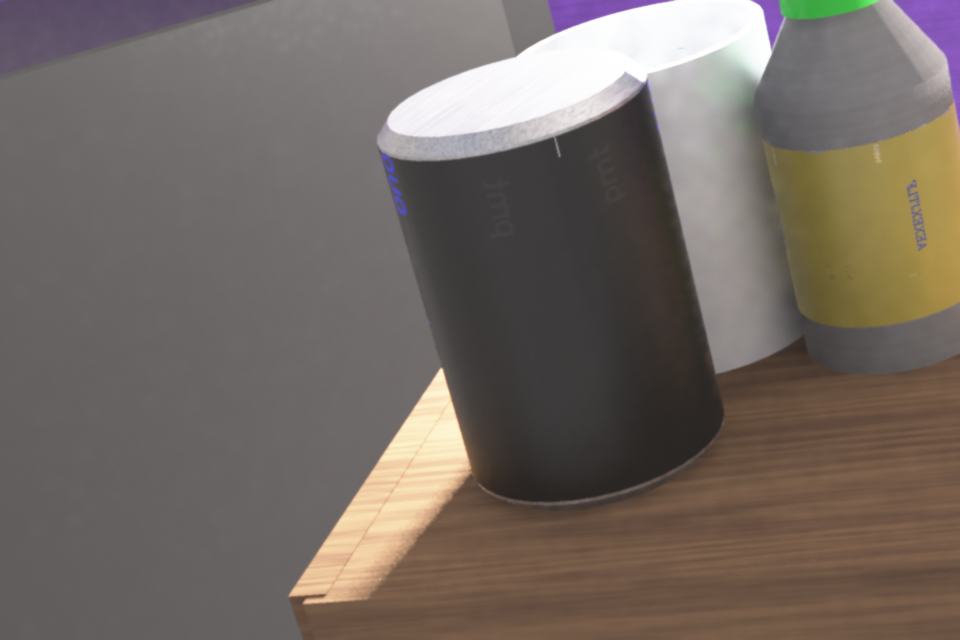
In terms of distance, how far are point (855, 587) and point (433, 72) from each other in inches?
61.89

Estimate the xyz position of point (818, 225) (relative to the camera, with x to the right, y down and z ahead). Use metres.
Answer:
(0.095, -0.027, 0.542)

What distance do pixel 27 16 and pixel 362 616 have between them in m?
1.829

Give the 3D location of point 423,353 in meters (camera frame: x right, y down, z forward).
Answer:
(-0.062, 0.036, 2.098)

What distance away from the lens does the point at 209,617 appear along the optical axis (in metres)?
2.161

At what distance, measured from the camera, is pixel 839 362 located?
56.0cm

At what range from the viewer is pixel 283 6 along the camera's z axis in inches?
76.75

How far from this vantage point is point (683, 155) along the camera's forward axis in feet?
1.825

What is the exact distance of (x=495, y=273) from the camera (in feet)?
1.626

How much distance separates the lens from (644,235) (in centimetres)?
50.1

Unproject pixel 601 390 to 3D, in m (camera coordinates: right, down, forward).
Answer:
(0.032, 0.019, 0.506)

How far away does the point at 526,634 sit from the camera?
498 millimetres

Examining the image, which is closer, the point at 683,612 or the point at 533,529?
the point at 683,612

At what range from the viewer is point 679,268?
51.6 centimetres

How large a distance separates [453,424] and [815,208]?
0.436ft

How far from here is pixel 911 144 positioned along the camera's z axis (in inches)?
20.76

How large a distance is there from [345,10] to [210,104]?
0.552 ft

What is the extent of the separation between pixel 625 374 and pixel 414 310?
1577 millimetres

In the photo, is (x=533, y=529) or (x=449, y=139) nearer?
(x=449, y=139)

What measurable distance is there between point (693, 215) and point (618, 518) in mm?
100
